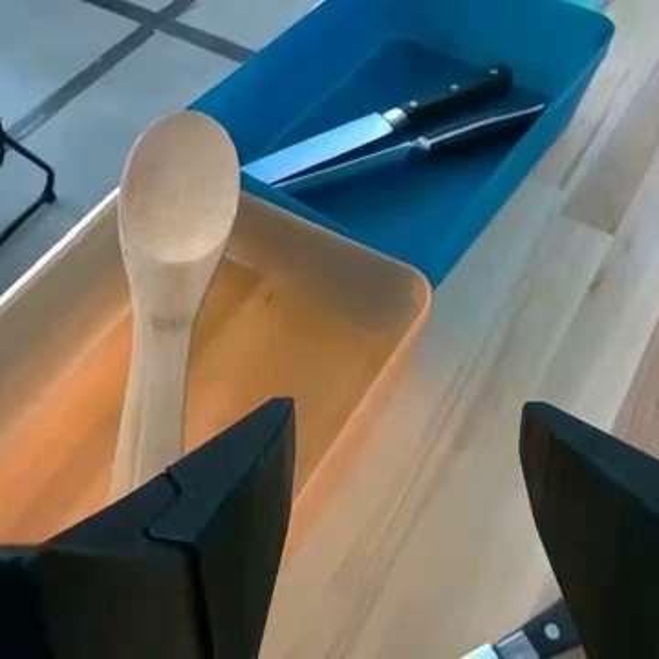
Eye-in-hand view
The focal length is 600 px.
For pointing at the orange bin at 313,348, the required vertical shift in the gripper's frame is down.
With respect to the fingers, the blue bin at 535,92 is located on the right.
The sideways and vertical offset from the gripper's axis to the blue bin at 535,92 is 129 mm right and 77 mm up.
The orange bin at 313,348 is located 250 mm from the end effector's fingertips.
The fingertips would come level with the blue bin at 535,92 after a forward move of 404 mm.
